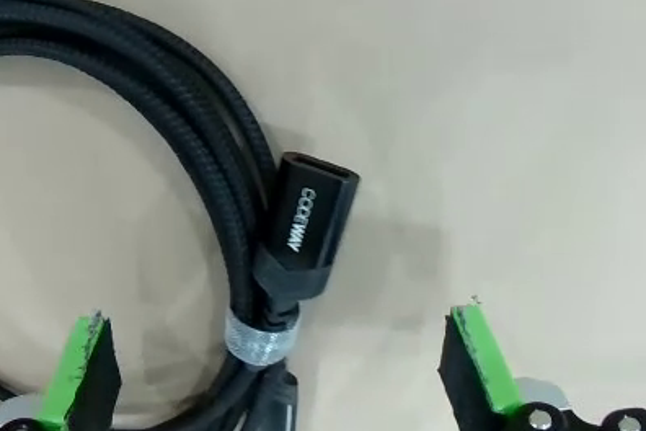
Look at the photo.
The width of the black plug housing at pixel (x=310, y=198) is 17 mm.
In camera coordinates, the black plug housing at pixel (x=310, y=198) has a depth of 125 mm.
